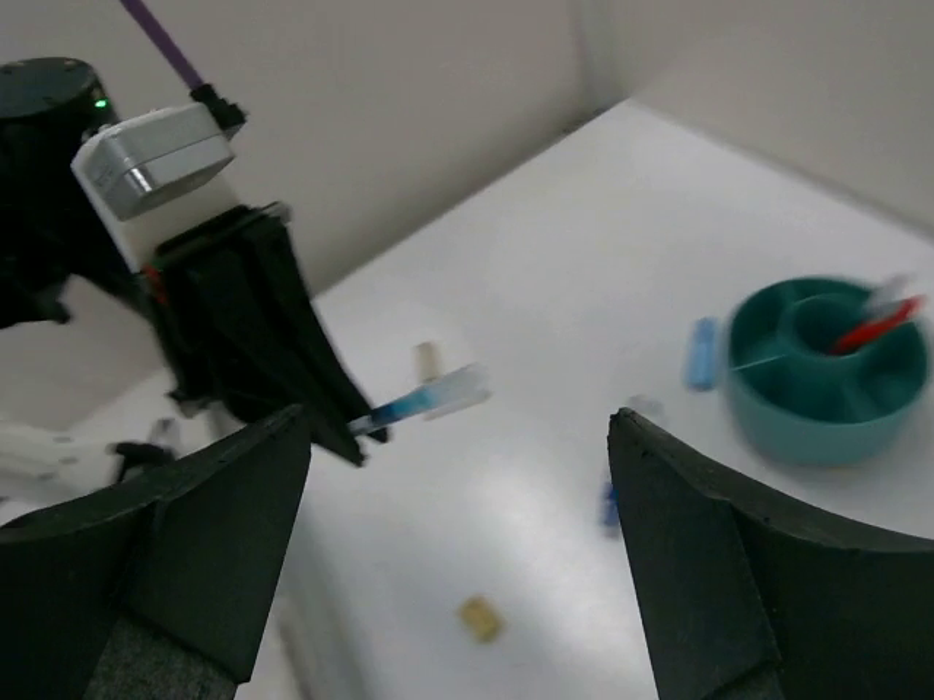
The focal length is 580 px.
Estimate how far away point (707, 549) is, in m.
0.086
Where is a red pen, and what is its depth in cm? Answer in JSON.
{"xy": [871, 328], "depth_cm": 41.8}
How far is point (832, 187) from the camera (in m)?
0.660
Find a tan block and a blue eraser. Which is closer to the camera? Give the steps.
Tan block: at (476, 617), depth ≈ 49.3 cm
Blue eraser: at (704, 350), depth ≈ 58.1 cm
Comparison: 49.3 < 58.1
Closer: tan block
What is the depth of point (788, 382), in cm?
47.1
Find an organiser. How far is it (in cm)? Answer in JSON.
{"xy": [816, 400], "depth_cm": 46.5}
